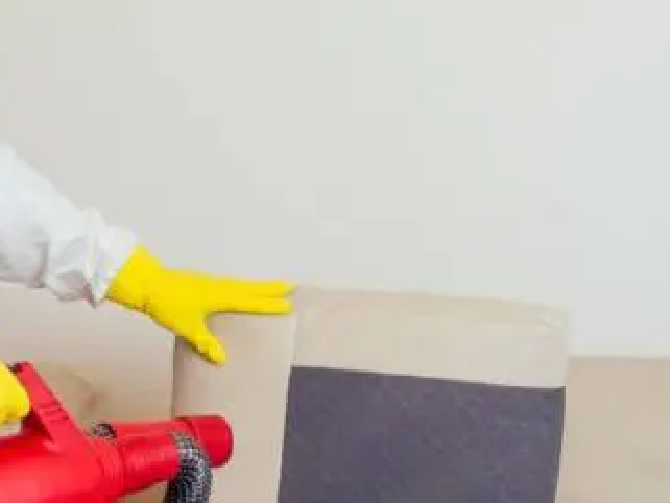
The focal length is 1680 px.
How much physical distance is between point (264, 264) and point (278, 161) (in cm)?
14

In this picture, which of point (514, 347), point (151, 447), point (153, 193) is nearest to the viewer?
point (151, 447)

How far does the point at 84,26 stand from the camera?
86.3 inches

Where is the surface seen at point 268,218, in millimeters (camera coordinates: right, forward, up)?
(-89, 2243, 44)

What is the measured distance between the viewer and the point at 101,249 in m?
1.71

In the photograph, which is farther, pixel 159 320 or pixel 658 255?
pixel 658 255

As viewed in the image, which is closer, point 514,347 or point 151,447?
point 151,447

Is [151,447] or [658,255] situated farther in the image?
[658,255]

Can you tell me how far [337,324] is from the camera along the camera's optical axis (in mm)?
1807

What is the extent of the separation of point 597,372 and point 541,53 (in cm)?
43

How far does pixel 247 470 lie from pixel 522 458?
0.96 feet

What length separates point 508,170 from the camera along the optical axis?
2.25 metres

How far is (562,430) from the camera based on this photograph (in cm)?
189

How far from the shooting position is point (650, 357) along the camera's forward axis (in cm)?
219

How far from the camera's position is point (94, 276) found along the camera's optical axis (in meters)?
1.71

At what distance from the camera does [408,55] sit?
2211 millimetres

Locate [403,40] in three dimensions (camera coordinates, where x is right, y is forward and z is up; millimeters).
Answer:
(89, 2208, 275)

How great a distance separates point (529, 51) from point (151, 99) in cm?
50

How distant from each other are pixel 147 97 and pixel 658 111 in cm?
68

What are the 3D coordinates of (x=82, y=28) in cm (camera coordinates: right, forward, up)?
(-33, 219, 29)

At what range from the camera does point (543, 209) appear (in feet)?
7.42

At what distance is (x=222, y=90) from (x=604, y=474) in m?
0.69

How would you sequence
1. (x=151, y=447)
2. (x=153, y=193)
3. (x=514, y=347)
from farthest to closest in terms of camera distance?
(x=153, y=193) → (x=514, y=347) → (x=151, y=447)
